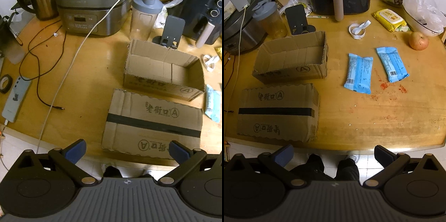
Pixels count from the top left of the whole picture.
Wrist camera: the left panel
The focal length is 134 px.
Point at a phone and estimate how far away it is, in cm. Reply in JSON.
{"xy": [15, 99], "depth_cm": 30.8}
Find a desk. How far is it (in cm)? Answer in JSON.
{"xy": [85, 82], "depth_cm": 35.9}
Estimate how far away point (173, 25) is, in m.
0.330
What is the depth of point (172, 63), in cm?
40.1
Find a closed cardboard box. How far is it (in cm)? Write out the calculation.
Position in the image: (153, 122)
Opposite edges: (148, 156), (160, 99)
Size in pixels = sqrt((160 - 148)^2 + (156 - 99)^2) = 58 px
Physical size: about 12.0 cm
Distance = focal length * physical size / size in pixels = 134 * 12.0 / 58 = 27.7 cm
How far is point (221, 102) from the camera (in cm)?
40.5
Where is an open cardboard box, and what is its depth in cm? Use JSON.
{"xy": [164, 71], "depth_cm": 39.5}
